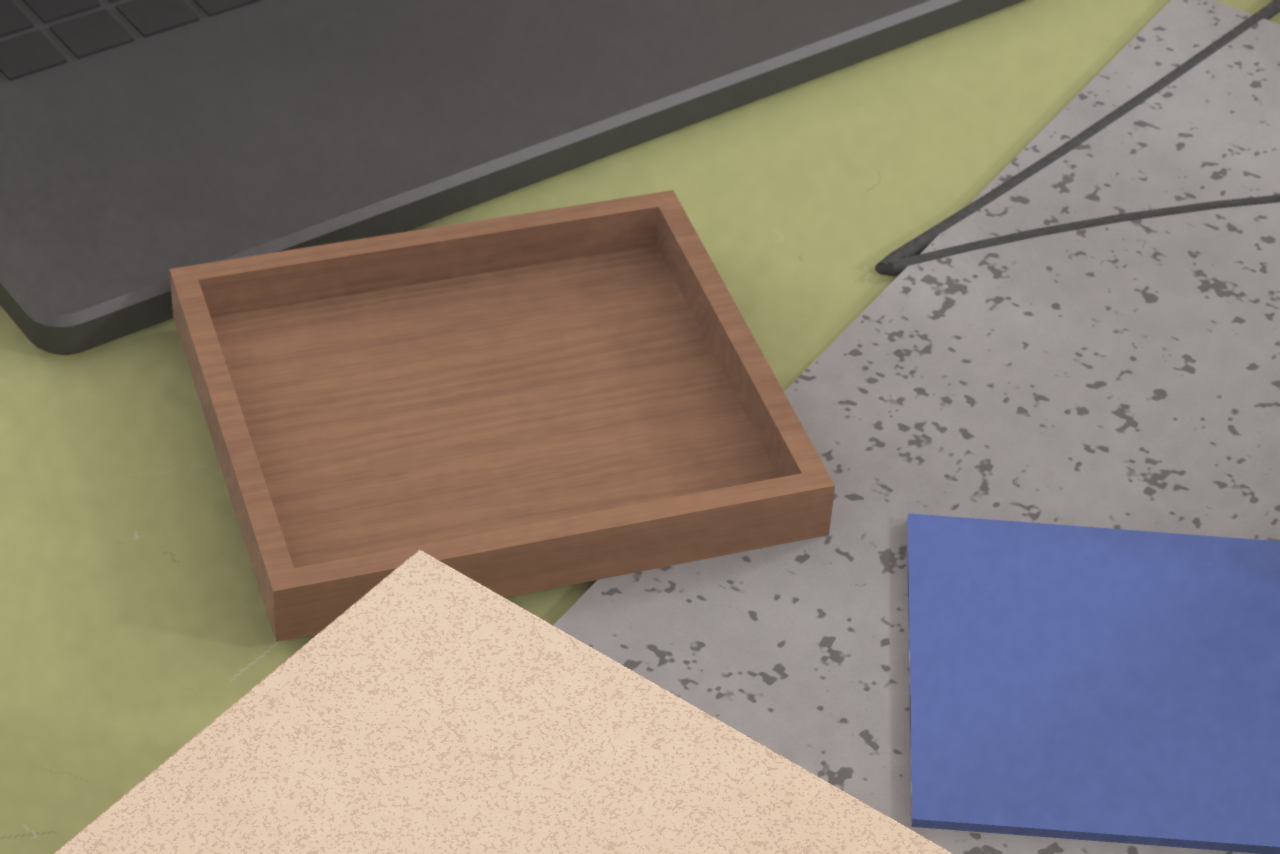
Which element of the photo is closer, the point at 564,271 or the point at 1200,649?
the point at 1200,649

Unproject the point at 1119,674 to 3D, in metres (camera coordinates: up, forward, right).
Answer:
(-0.051, 0.593, 0.099)

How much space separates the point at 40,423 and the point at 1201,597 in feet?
0.852

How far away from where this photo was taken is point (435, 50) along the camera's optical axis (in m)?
0.742

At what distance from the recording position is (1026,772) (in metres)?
0.571

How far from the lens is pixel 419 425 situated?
640 mm

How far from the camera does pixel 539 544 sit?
1.960 feet

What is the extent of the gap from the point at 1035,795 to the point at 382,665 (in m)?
0.143

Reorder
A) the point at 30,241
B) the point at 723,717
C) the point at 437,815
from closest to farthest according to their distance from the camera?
the point at 437,815, the point at 723,717, the point at 30,241

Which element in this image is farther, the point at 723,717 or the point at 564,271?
the point at 564,271

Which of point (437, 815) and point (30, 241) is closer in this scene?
point (437, 815)

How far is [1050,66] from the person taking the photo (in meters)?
0.771

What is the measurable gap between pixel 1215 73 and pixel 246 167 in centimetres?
26.1

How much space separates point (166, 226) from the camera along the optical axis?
0.681 meters

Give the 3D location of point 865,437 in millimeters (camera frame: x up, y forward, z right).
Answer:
(-2, 649, 51)

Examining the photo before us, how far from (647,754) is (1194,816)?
133mm

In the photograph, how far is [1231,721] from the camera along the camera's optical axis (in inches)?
23.00

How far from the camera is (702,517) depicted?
0.608 m

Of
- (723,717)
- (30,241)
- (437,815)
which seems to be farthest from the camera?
(30,241)

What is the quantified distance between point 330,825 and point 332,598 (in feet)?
0.391

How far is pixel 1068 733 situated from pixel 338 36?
28.5 centimetres

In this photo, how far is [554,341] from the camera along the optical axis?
665mm

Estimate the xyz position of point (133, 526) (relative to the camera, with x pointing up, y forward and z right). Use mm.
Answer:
(-22, 620, -110)
